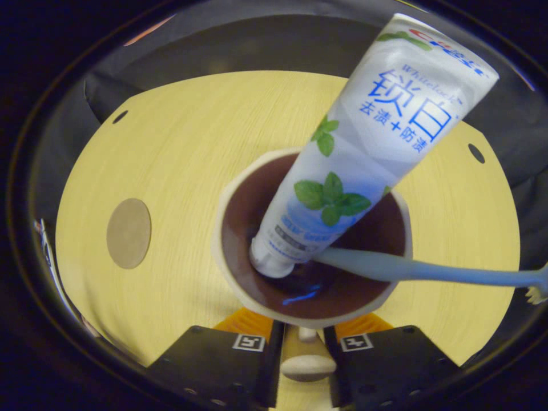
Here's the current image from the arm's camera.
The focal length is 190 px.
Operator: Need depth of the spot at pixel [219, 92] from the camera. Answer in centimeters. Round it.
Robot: 24 centimeters.
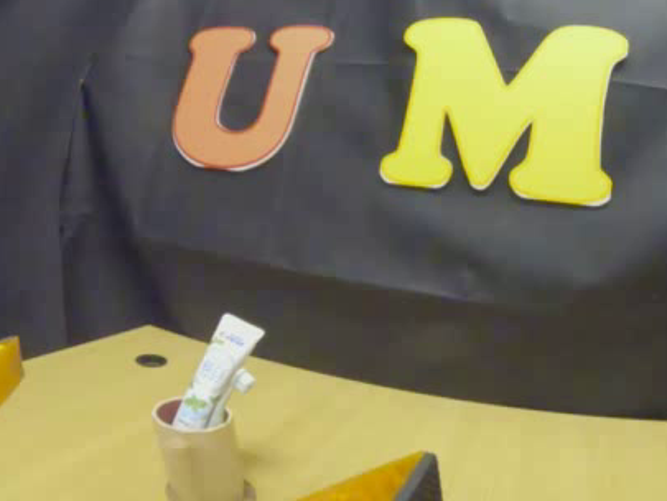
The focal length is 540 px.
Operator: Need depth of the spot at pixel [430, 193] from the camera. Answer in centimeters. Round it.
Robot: 76 centimeters.
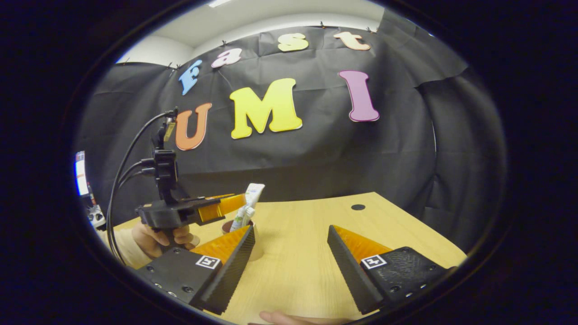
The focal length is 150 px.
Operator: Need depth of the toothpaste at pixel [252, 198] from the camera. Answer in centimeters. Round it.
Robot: 28 centimeters.
